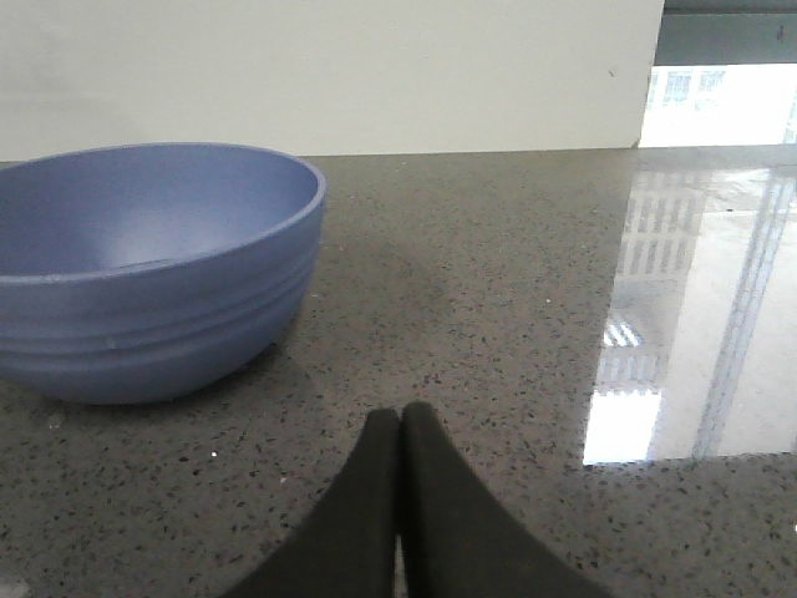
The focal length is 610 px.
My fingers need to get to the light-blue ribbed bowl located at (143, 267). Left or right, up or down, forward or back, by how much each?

left 7.3 cm / up 1.5 cm / forward 6.6 cm

